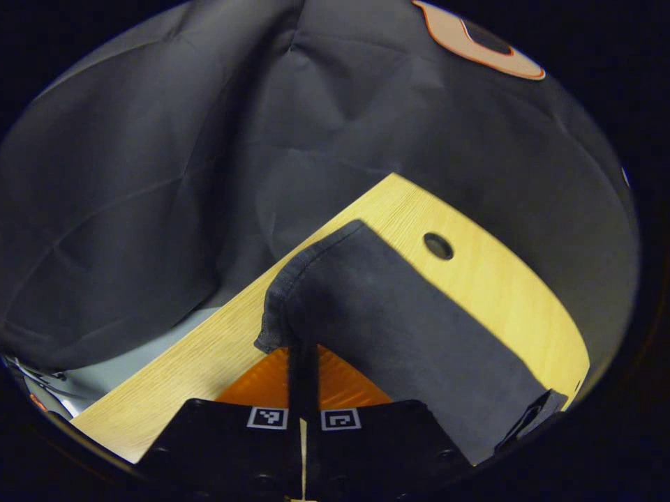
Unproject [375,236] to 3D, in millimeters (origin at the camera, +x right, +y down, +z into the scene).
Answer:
(50, -20, 275)

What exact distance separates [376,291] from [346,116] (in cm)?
27.0

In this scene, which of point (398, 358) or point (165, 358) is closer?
point (165, 358)

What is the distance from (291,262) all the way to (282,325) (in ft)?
0.231

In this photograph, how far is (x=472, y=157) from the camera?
0.248m

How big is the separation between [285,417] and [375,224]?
0.261m

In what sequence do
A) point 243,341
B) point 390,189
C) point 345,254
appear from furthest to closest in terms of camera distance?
point 390,189
point 345,254
point 243,341

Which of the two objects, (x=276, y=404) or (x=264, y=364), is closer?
(x=276, y=404)

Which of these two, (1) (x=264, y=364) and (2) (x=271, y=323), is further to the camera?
(2) (x=271, y=323)

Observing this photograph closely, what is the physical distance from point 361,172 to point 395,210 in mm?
97

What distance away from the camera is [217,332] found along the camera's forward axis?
15.0 cm

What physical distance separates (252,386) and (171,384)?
0.107m

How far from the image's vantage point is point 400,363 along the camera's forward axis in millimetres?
167

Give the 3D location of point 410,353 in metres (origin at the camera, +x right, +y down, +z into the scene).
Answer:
(0.072, 0.105, 0.176)

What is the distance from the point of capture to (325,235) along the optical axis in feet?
0.835

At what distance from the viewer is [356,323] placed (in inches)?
7.44

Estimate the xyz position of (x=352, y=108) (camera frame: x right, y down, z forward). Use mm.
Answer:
(34, -228, 255)

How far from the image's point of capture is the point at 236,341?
0.494 feet

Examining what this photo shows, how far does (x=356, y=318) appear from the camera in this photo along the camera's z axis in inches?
7.58

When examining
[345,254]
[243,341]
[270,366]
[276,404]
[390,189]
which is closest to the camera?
[276,404]

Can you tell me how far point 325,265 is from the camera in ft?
0.723

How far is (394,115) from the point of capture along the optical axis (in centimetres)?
25.1

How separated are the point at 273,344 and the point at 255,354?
0.064 feet
